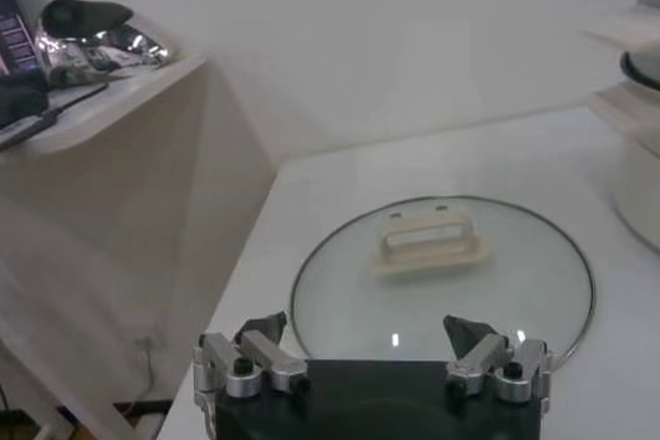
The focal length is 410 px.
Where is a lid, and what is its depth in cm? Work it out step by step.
Position in the image: (464, 257)
Edge pixels: (300, 273), (593, 286)
Apparent size = sqrt((593 - 300)^2 + (286 - 273)^2) = 293 px
True size: about 28.1 cm
Depth = focal length * true size / apparent size = 410 * 28.1 / 293 = 39.3 cm
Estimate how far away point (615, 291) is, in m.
0.339
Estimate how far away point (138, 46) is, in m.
0.568
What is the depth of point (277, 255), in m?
0.492
